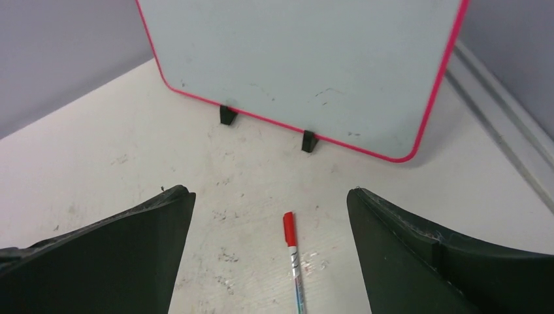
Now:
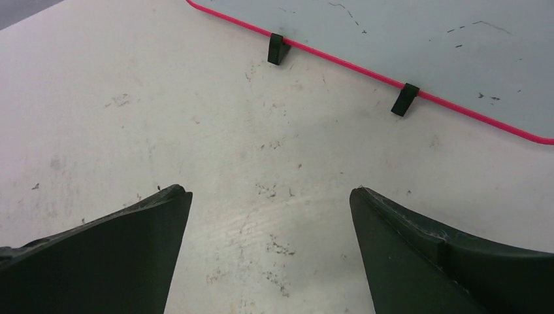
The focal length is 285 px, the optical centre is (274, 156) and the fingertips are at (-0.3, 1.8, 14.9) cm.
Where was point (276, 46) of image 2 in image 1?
[225, 112]
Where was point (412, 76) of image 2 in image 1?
[308, 124]
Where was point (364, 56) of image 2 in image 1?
[278, 114]
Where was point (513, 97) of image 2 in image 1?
[366, 132]
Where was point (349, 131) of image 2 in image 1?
[276, 167]
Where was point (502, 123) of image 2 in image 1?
[369, 151]
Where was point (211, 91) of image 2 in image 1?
[184, 147]
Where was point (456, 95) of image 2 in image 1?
[336, 134]
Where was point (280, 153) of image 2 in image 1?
[229, 187]
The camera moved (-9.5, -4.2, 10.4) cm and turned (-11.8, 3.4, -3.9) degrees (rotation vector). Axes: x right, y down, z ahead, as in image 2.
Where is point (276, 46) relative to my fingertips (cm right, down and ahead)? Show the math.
Same point in image 1: (225, 112)
Lens distortion: small
Without the rotation = (225, 112) rotated by (11.8, -3.4, 3.9) degrees = (209, 44)
Disparity in x = 209 - 276 = -67 px
Pixels from centre = 209 - 274 = -65 px
Depth = (focal length * move right - pixels from centre * move ahead) / disparity = (285 * (-9.5) - (-65) * 10.4) / (-67) = (-2707.5 - (-676)) / (-67) = -2031.5 / (-67) = 30.3 cm
Right of the camera = (x - centre x) * depth / focal length = (276 - 274) * 30.3 / 285 = 0.2 cm
Down from the camera = (y - centre y) * depth / focal length = (46 - 156) * 30.3 / 285 = -11.7 cm
From the fingertips = (right, down, depth) - fingertips = (0.2, -11.7, 30.3) - (-0.3, 1.8, 14.9) = (0.5, -13.5, 15.4) cm
Would the fingertips close on that exact spot? no
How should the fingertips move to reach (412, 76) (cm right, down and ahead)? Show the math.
Same point in image 1: (308, 124)
Lens distortion: small
Without the rotation = (308, 124) rotated by (11.8, -3.4, 3.9) degrees = (296, 65)
Disparity in x = 296 - 412 = -116 px
Pixels from centre = 296 - 274 = 22 px
Depth = (focal length * move right - pixels from centre * move ahead) / disparity = (285 * (-9.5) - 22 * 10.4) / (-116) = (-2707.5 - 228.8) / (-116) = -2936.3 / (-116) = 25.3 cm
Right of the camera ≈ 12.4 cm
Down from the camera ≈ -7.2 cm
From the fingertips = (right, down, depth) - fingertips = (12.4, -7.2, 25.3) - (-0.3, 1.8, 14.9) = (12.7, -9.0, 10.4) cm
Would the fingertips close on that exact spot? no
